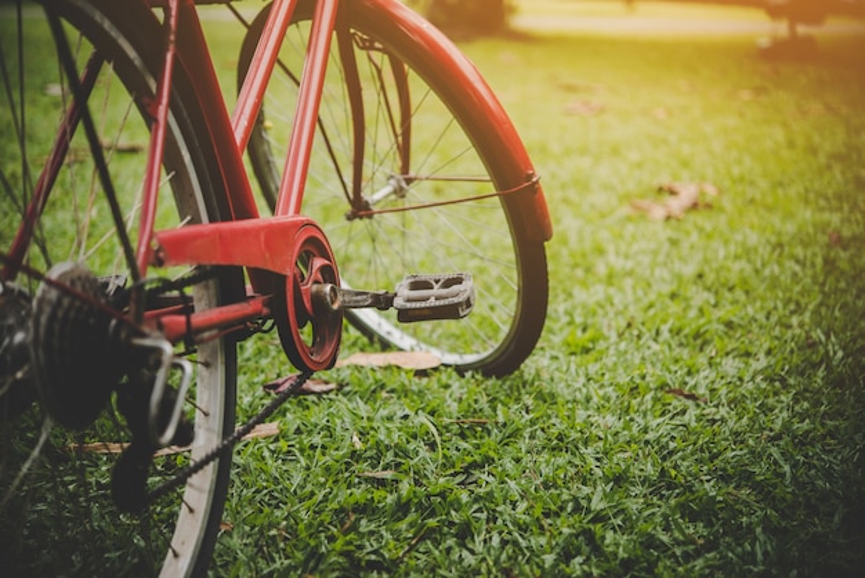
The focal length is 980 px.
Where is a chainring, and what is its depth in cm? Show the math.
Position in the image: (306, 304)
Edge pixels: (310, 223), (310, 371)
Size in the image = 371 − 223 = 148 px
True size ≈ 17.2 cm
Depth = focal length × true size / size in the image = 980 × 17.2 / 148 = 113.9 cm
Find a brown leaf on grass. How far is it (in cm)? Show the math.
Position in the image: (393, 360)
Edge pixels: (337, 361), (441, 361)
Size in the image = 441 − 337 = 104 px
True size ≈ 15.5 cm
Depth = focal length × true size / size in the image = 980 × 15.5 / 104 = 146.1 cm
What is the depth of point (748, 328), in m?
1.569
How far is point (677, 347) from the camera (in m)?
1.533
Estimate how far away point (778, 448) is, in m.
1.259
